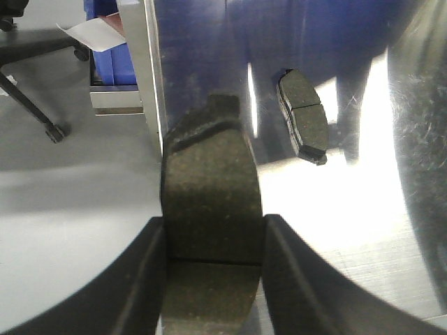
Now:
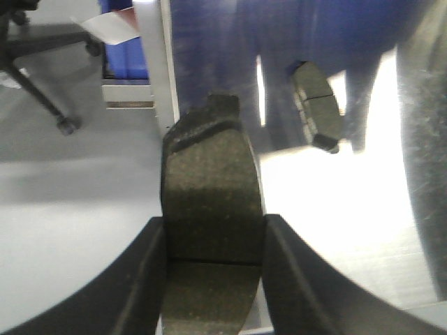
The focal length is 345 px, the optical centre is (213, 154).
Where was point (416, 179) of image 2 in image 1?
[406, 188]
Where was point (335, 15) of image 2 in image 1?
[321, 21]
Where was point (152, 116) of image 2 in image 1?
[142, 122]
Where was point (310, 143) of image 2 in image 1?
[296, 155]
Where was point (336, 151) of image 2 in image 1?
[324, 163]
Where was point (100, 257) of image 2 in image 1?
[93, 266]
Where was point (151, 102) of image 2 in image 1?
[141, 108]
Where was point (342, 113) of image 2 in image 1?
[329, 122]
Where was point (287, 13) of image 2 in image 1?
[272, 20]
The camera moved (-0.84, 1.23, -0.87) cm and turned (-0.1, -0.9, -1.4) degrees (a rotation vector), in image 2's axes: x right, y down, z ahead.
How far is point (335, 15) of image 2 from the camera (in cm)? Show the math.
Same point in image 1: (321, 21)
Lens distortion: small
With the camera's turn undone = (321, 21) rotated by (0.1, 0.9, 1.4) degrees = (330, 22)
Shift in y = 22 − 15 = 7 px, too small to triangulate
Depth by eye ≈ 42.5 cm
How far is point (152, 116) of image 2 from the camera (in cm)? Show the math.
Same point in image 1: (142, 122)
Lens distortion: small
With the camera's turn undone = (142, 122) rotated by (0.1, 0.9, 1.4) degrees = (148, 120)
Shift in x = 148 − 152 = -4 px, too small to triangulate
Depth by eye ≈ 133.0 cm
